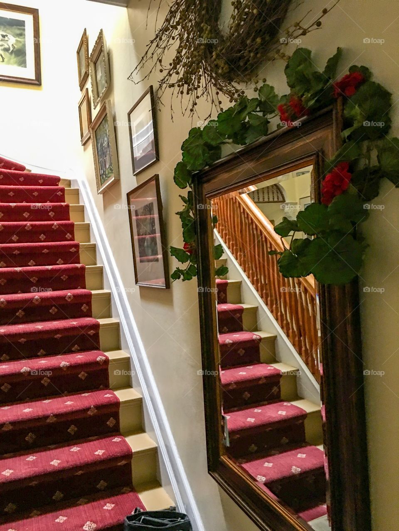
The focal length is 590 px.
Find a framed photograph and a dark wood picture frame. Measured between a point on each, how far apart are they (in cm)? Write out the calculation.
Framed photograph: at (148, 235), depth ≈ 279.4 cm
Dark wood picture frame: at (161, 230), depth ≈ 261.7 cm
Offset in the image plane ≈ 7.3 cm
Depth offset = 279.4 − 261.7 = 17.7 cm
Total distance = √(offset in the image plane² + depth offset²) = √(7.3² + 17.7²) = 19.1 cm
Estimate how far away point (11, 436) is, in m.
2.706
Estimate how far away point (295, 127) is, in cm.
158.2
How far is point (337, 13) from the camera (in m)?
1.498
